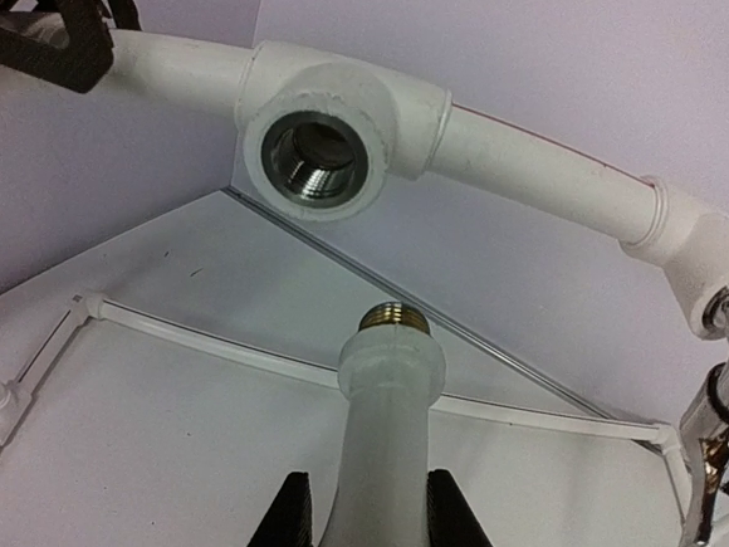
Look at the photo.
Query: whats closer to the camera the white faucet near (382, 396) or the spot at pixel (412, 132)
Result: white faucet near (382, 396)
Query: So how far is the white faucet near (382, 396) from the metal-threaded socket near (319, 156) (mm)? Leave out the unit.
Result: 63
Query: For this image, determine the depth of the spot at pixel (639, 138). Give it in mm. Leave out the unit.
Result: 438
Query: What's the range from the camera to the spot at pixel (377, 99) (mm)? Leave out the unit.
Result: 111
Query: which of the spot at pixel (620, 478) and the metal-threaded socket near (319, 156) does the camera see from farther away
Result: spot at pixel (620, 478)
